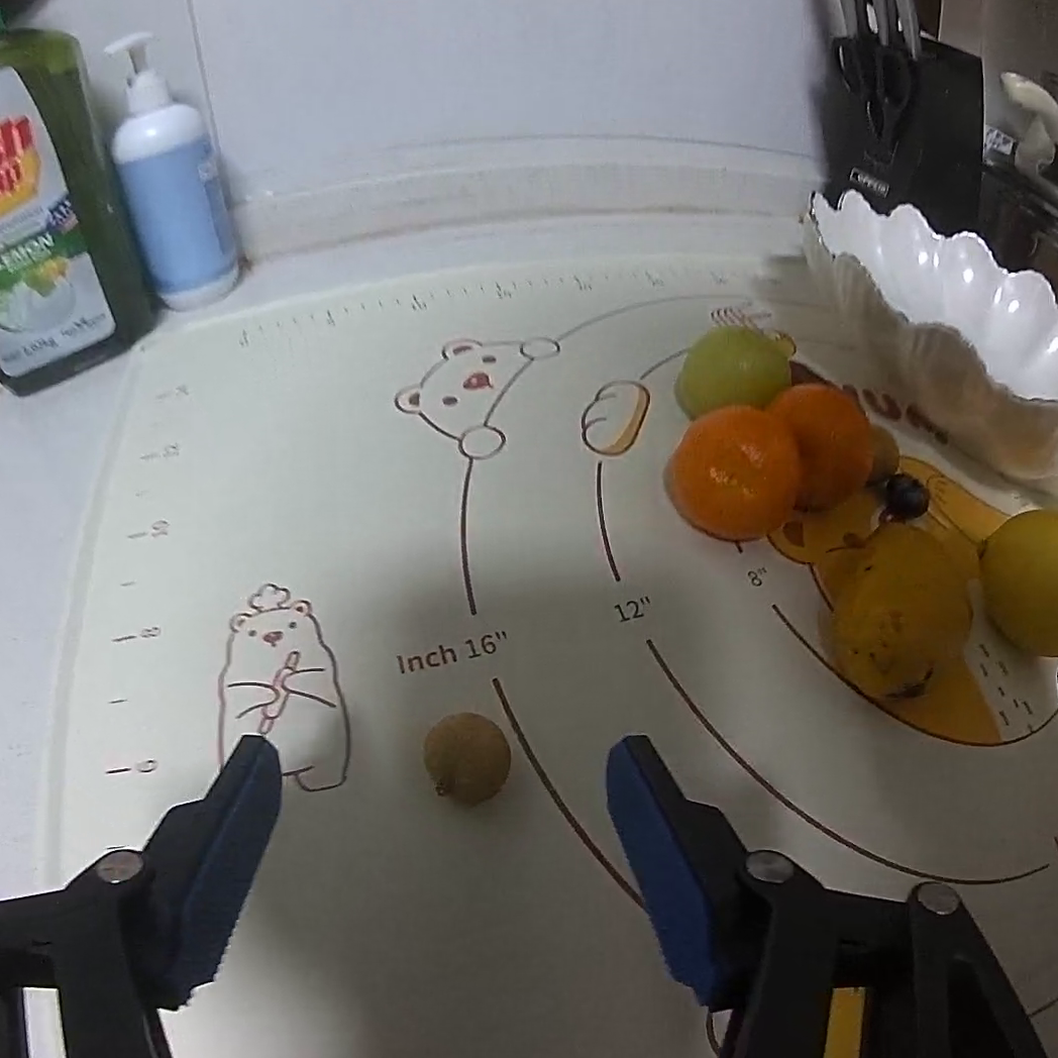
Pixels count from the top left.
Drawing a vertical line through the lemon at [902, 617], how many of the small brown fruit at [463, 749] and the lemon lie strictly to its left in the picture: one or none?
A) none B) one

B)

Sweeping the small brown fruit at [463, 749] away from the lemon means moving it which way in the image, left or right?
A) left B) right

A)

